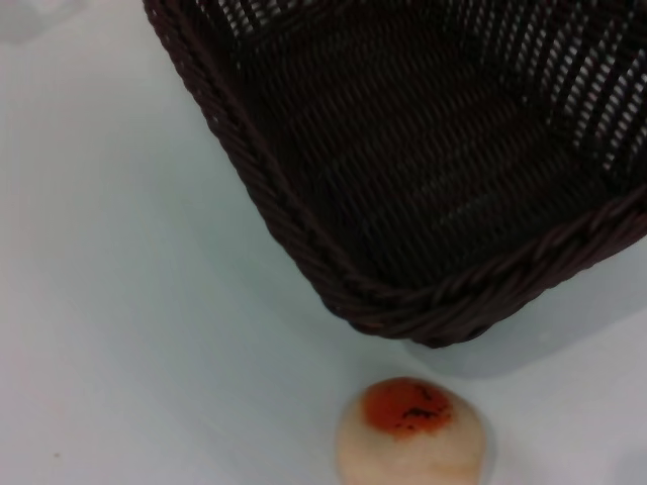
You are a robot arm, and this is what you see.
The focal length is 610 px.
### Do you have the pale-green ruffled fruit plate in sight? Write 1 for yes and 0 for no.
0

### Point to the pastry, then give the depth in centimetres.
(412,438), 23.5 cm

